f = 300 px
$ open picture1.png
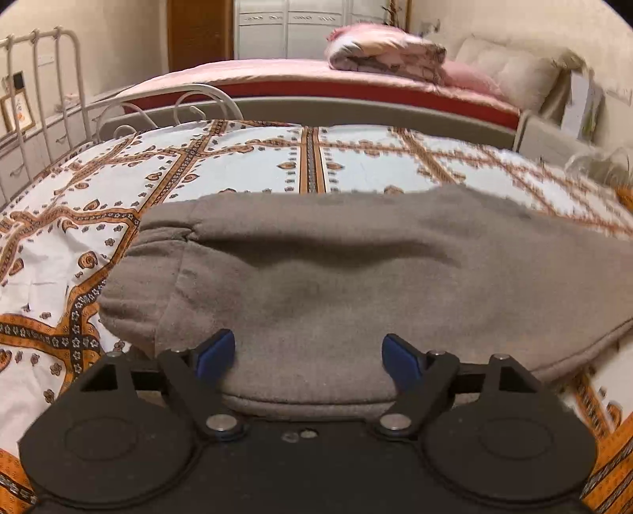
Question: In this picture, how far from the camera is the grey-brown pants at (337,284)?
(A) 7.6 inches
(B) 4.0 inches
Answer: (A)

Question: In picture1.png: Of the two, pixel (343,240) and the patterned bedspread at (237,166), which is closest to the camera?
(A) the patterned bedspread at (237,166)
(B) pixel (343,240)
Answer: (B)

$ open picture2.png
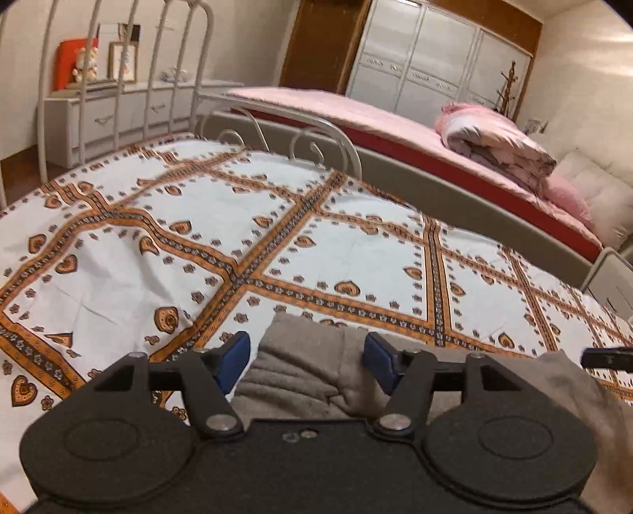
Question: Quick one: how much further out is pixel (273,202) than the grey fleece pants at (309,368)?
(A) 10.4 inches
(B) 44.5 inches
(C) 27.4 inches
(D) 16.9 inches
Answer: (A)

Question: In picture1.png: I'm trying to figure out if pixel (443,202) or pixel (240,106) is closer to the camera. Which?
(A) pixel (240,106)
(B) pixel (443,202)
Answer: (B)

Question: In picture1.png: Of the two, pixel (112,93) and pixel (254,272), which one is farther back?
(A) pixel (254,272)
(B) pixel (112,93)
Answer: (B)

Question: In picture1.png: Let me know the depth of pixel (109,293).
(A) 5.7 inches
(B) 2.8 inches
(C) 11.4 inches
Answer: (A)

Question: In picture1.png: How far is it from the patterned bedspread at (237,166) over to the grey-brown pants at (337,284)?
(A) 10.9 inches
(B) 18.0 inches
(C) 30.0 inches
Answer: (A)

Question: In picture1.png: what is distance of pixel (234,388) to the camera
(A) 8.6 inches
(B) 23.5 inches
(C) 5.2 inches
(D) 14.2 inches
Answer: (C)

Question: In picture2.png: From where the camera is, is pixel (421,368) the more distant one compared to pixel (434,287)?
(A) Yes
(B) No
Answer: (B)

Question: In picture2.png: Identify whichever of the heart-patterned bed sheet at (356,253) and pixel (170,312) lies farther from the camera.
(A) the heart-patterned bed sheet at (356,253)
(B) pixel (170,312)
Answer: (A)

